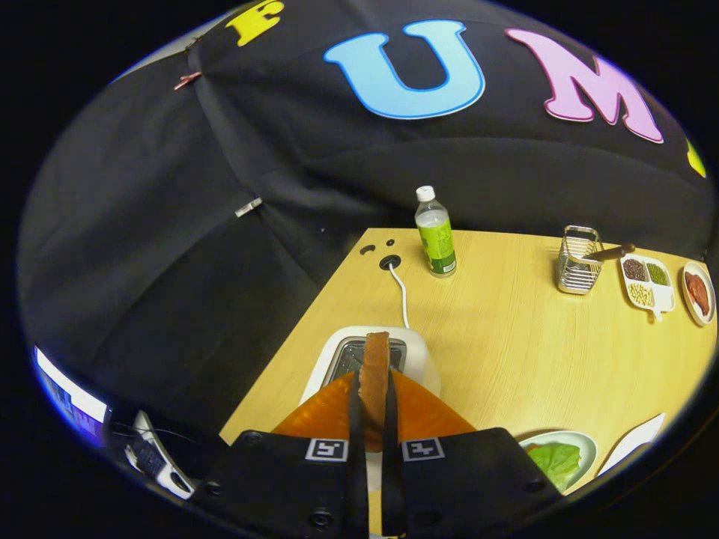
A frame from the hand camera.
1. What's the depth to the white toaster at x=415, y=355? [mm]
214 millimetres
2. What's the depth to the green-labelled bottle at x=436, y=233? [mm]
429 millimetres
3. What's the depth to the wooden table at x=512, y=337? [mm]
331 millimetres
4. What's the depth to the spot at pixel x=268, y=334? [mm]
881 millimetres
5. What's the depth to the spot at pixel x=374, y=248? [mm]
666 millimetres
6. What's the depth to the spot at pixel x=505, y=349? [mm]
321 millimetres
